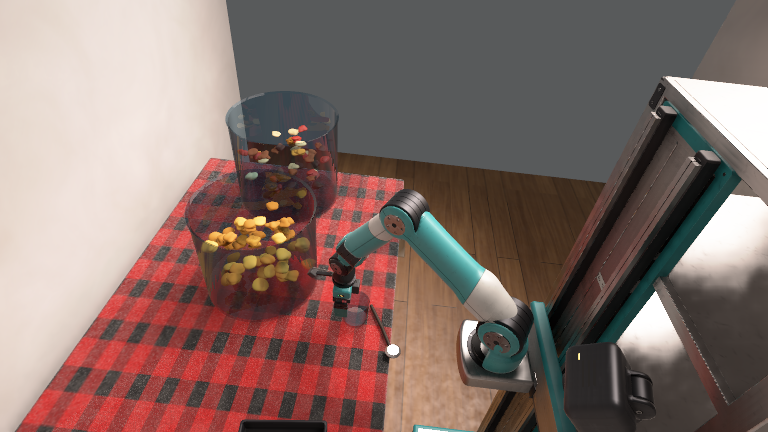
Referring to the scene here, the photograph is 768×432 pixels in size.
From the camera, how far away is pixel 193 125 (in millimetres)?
2058

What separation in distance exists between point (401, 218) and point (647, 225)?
45.5 centimetres

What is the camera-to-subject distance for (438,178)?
3348 mm

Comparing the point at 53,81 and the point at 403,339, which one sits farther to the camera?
the point at 403,339

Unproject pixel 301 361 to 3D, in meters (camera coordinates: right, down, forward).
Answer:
(-0.252, 0.445, 1.312)

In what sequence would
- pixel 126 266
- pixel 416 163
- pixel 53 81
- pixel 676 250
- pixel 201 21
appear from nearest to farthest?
pixel 676 250 → pixel 53 81 → pixel 126 266 → pixel 201 21 → pixel 416 163

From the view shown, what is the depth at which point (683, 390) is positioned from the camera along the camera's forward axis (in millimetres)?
841

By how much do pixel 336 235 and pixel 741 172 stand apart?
135.7 cm

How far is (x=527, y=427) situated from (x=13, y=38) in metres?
1.65

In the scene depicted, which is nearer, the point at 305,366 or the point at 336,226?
the point at 305,366

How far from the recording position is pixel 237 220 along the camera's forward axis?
57.23 inches

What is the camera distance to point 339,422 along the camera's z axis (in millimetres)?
1184

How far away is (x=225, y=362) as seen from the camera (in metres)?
1.29

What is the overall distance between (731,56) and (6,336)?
3115 mm

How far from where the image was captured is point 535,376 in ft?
3.32

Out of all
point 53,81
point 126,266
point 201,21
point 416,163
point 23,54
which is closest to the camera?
point 23,54

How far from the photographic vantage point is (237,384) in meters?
1.24

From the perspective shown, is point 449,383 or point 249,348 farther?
point 449,383

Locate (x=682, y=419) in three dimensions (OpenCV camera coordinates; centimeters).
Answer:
(55.4, 37.7, 79.6)

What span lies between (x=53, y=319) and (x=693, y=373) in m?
1.70

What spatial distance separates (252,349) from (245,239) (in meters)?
0.36

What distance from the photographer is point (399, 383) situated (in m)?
2.05

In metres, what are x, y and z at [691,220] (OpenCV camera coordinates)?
(0.459, 0.007, 0.641)
